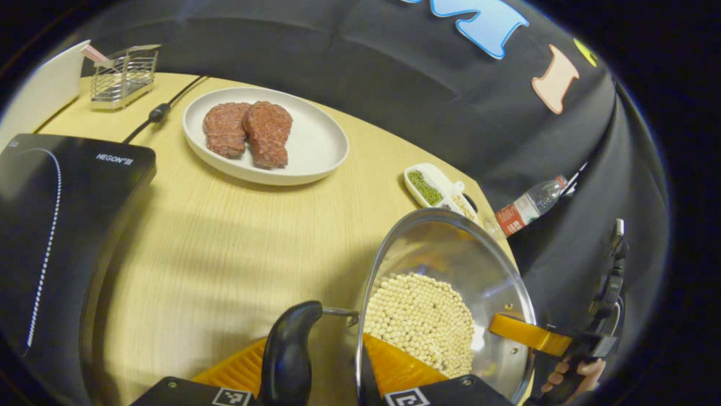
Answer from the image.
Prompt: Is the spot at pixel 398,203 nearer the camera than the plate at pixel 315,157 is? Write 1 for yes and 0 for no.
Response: 0

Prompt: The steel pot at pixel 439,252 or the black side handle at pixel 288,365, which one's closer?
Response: The black side handle.

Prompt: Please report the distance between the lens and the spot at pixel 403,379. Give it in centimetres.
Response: 7.6 cm.

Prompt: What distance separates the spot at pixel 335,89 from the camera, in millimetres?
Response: 459 mm.

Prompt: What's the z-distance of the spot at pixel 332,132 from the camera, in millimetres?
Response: 342 mm.

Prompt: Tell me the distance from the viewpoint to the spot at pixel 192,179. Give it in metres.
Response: 0.183 m.

